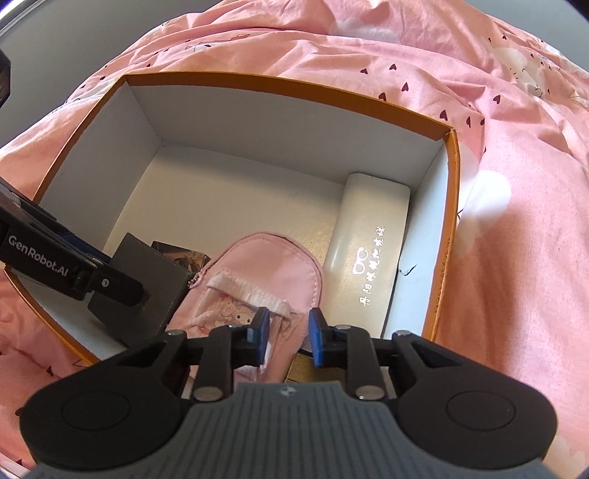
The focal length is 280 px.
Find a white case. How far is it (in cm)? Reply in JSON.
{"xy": [360, 263], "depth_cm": 21.0}
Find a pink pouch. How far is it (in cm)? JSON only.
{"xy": [268, 270], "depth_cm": 18.6}
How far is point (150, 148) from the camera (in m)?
0.278
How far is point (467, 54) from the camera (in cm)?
29.6
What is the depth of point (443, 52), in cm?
31.4
